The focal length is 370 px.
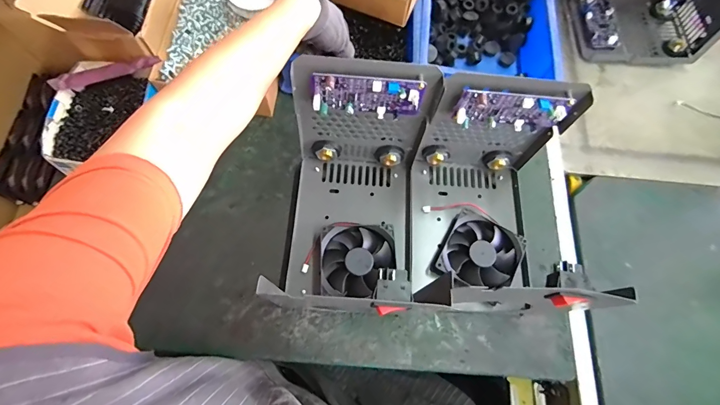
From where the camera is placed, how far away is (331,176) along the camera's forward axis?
0.509 m

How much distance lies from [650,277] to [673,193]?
0.485ft

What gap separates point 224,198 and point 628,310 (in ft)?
1.799

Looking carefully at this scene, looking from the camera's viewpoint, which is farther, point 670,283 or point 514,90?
point 670,283

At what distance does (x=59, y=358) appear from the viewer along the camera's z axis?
0.192 metres

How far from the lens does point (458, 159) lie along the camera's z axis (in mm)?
524

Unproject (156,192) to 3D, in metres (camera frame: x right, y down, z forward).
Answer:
(-0.154, -0.008, 0.278)

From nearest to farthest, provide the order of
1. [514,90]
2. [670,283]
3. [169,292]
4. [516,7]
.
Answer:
[514,90], [169,292], [670,283], [516,7]

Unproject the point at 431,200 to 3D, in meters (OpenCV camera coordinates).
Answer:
(0.098, -0.002, 0.502)

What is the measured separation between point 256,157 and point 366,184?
0.164 metres

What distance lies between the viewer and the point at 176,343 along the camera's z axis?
424mm

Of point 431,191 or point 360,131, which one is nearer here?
point 360,131

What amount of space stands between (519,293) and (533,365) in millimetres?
88

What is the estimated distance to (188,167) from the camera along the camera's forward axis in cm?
33.4

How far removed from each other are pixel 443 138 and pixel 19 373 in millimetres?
434

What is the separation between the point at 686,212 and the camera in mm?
532

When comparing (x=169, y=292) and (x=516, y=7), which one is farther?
(x=516, y=7)

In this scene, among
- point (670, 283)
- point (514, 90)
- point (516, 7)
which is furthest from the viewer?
point (516, 7)

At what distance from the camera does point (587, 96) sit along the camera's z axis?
36.9cm

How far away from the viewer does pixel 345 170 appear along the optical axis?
0.513 m

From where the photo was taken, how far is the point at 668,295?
0.484 metres

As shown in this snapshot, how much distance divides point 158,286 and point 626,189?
656 millimetres

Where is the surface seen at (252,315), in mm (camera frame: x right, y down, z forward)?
(-132, 138, 448)
